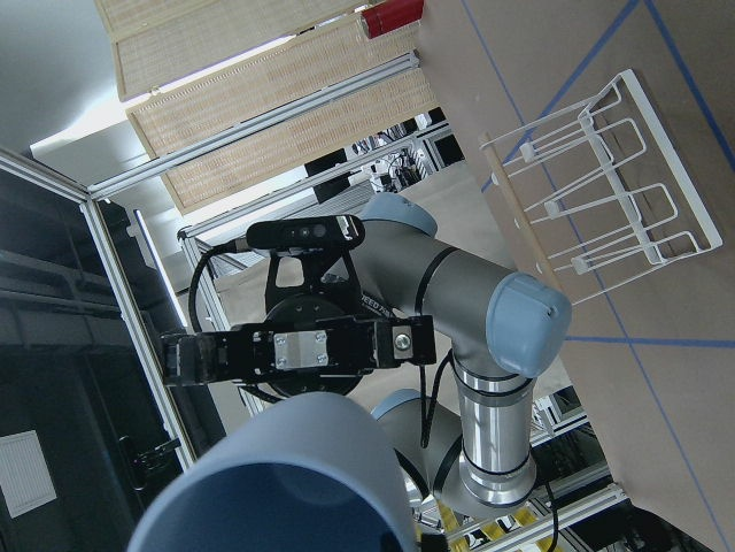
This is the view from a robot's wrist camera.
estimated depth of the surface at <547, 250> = 43.0 in
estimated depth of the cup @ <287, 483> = 9.1 in
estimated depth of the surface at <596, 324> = 40.2 in
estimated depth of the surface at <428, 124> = 79.8 in
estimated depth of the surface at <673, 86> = 22.1 in
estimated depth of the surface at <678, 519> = 40.5 in
